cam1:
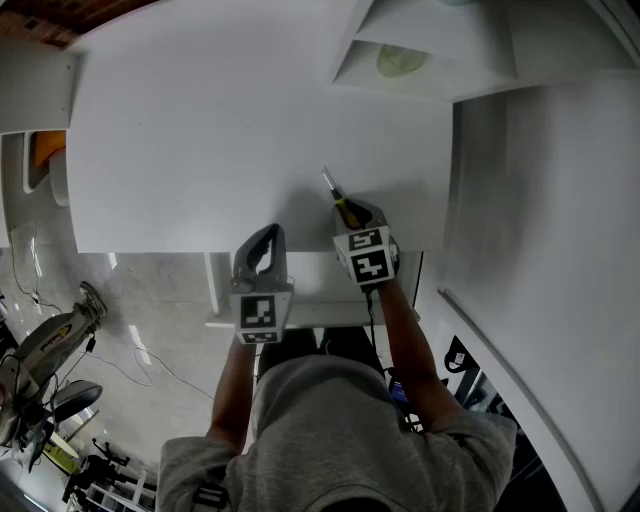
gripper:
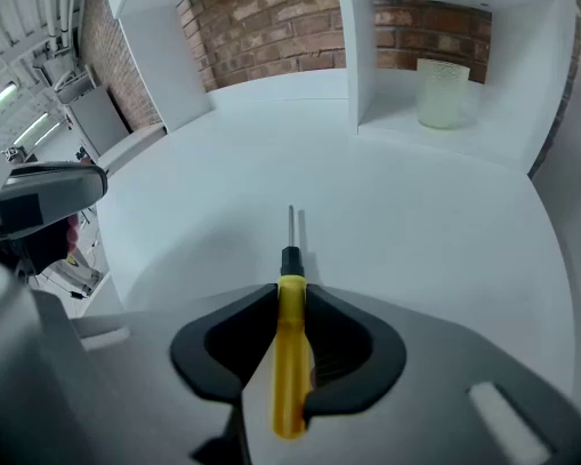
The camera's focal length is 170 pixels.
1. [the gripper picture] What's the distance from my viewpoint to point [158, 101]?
43.6 cm
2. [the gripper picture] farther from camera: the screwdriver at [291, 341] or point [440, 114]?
Point [440, 114]
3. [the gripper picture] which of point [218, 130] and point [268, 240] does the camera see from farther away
Point [218, 130]
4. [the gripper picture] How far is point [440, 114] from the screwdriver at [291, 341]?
32.6 cm
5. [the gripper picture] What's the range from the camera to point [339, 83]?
34.0 cm
